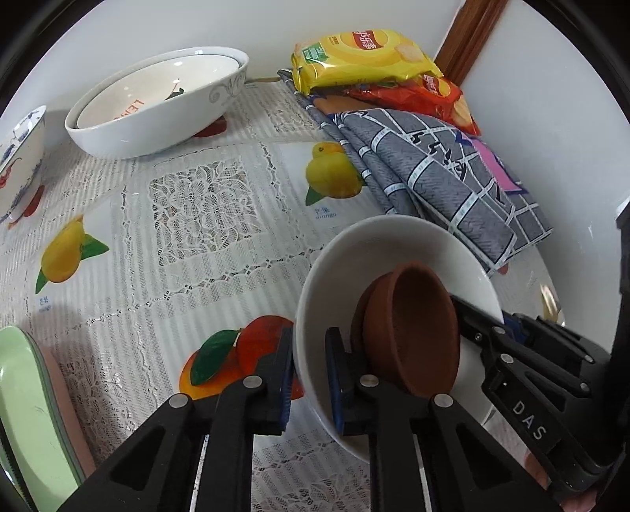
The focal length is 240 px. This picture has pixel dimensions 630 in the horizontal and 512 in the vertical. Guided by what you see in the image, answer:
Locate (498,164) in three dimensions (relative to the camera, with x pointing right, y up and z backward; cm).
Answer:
(25.1, 14.7, -22.7)

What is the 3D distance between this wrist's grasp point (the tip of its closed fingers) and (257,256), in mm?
63

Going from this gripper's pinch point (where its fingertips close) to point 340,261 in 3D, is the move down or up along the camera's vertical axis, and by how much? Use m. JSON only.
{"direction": "up", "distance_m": 0.041}

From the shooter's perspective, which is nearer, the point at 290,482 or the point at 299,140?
the point at 290,482

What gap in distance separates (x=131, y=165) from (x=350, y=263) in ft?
0.71

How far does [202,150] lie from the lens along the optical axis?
0.18 metres

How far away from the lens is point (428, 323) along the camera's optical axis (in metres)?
0.12

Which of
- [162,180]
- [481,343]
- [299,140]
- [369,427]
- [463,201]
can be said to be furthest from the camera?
[299,140]

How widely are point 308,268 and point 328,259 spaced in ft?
0.20

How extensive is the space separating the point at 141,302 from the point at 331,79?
0.29 m

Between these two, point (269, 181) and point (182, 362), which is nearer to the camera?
point (182, 362)

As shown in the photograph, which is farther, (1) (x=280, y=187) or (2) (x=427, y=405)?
(1) (x=280, y=187)

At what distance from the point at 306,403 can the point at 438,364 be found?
0.257ft

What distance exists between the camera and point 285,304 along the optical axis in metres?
0.15

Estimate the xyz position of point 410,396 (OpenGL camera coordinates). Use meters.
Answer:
(0.035, -0.043, -0.072)

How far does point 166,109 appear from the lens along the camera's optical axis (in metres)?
0.12

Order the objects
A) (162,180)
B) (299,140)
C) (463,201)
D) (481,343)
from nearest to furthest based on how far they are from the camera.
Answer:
(481,343) < (463,201) < (162,180) < (299,140)

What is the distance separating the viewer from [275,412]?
0.07m

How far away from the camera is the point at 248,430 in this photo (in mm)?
58

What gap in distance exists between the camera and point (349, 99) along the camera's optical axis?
25.2cm

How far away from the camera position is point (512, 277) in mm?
205

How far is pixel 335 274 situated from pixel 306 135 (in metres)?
0.17

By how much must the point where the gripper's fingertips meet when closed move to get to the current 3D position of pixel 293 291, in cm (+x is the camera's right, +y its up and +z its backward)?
(-1.0, 2.4, -2.1)

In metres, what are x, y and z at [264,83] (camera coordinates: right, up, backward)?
(-0.065, 0.267, -0.257)

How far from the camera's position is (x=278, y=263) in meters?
0.16

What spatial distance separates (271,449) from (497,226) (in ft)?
0.66

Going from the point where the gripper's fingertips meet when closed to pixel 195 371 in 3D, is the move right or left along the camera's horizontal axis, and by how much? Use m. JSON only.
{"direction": "left", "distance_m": 0.066}
